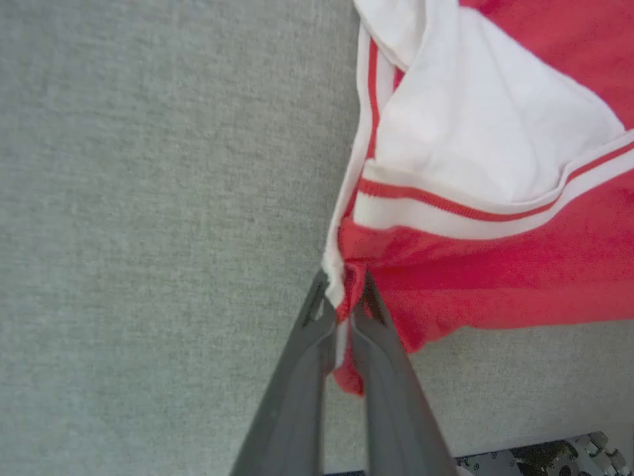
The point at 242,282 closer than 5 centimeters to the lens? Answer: no
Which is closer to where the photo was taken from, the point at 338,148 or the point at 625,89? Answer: point at 338,148
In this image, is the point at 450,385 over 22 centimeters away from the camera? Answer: no
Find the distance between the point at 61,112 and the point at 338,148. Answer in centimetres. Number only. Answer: 8.4
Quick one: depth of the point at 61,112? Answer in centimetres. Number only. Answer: 10.0
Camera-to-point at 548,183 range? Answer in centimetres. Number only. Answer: 12.0
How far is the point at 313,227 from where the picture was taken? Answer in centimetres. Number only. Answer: 11.7
